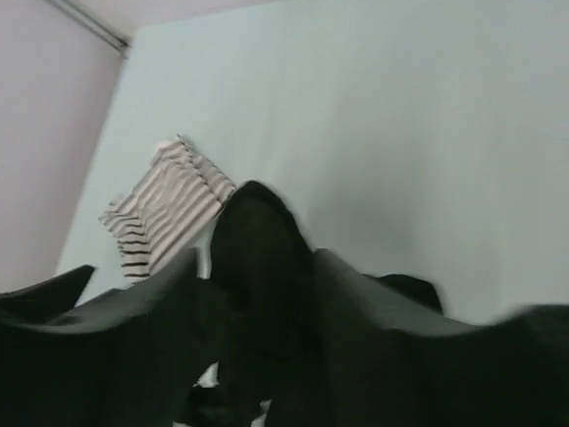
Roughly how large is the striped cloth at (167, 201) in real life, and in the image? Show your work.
Actual size ≈ 21.2 cm
Opposite edges: (121, 254), (205, 158)
Apparent size = √((205 - 121)² + (254 - 158)²) = 128 px
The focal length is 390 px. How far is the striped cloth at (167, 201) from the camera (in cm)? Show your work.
Distance = focal length × actual size / apparent size = 390 × 21.2 / 128 = 64.6 cm
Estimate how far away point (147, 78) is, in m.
0.738
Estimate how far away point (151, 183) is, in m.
0.644
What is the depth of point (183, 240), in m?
0.580
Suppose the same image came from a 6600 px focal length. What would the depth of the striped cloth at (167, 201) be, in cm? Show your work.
Distance = focal length × actual size / apparent size = 6600 × 21.2 / 128 = 1093.1 cm
